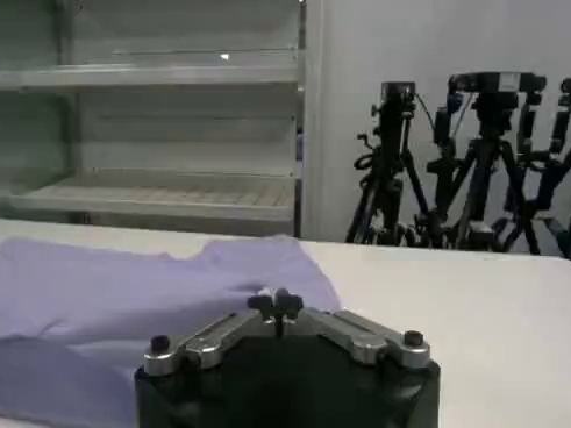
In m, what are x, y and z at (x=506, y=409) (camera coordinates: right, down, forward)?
(0.178, 0.158, 0.316)

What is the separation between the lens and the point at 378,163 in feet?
3.62

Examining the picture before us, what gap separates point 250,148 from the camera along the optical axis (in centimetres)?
138.5

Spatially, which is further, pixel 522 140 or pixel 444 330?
pixel 522 140

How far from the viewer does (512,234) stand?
3.962 feet

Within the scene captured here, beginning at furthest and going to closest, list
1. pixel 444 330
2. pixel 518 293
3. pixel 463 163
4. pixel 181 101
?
pixel 181 101 → pixel 463 163 → pixel 518 293 → pixel 444 330

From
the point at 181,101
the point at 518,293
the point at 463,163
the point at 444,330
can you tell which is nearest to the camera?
the point at 444,330

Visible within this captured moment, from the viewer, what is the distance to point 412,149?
144.6 cm

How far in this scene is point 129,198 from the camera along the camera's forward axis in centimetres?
115.4

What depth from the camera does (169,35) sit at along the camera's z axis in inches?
52.65

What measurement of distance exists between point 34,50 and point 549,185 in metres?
1.70

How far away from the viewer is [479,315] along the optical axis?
0.45m

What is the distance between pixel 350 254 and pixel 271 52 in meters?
0.94

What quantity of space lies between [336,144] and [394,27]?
17.69 inches

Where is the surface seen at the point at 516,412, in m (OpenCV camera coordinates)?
(0.185, 0.159, 0.313)

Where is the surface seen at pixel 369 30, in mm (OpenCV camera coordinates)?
(294, -647, 1386)

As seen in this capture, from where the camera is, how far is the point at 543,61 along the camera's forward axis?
1.40 m

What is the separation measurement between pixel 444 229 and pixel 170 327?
92.7 cm

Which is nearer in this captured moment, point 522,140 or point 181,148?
point 522,140

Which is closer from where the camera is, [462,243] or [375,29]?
[462,243]

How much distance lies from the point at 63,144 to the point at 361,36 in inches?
46.04

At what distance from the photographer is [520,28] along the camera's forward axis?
4.504ft

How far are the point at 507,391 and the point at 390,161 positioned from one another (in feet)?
2.60
